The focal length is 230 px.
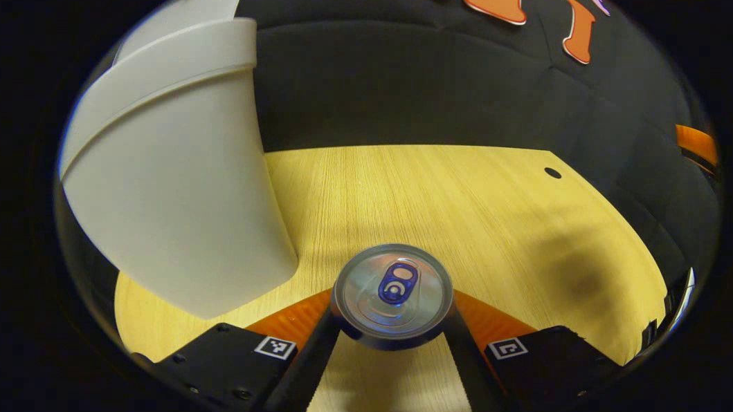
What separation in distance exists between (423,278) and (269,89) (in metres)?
0.43

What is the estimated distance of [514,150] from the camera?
51.6cm

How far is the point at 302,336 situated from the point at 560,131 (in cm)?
81.4

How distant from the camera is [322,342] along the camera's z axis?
0.296 ft

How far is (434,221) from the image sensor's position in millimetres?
332

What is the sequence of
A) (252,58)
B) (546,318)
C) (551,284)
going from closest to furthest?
(252,58) < (546,318) < (551,284)

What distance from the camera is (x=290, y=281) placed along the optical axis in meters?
0.26

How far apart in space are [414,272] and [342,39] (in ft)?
1.34

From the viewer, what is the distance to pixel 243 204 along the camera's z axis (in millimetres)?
166

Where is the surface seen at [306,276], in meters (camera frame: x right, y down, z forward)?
(-0.078, 0.103, 0.265)

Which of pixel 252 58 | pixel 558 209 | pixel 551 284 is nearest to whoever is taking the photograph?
pixel 252 58

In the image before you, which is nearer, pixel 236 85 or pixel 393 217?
pixel 236 85

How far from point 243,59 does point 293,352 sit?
0.18 metres

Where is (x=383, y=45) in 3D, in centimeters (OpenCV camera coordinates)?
(2.0, -32.2, 29.5)

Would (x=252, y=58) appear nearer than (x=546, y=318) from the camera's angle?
Yes

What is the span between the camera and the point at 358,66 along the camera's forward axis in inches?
13.02

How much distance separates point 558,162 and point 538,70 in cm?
34.1

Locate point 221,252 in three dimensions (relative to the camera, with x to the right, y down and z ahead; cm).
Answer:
(-13.6, 5.0, 17.0)

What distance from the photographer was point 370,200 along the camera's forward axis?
1.218 feet

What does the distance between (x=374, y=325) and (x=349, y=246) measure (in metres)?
0.20

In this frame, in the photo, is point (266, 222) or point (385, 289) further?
point (266, 222)

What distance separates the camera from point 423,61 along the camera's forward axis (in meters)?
0.32

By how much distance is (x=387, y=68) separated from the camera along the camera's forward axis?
338mm
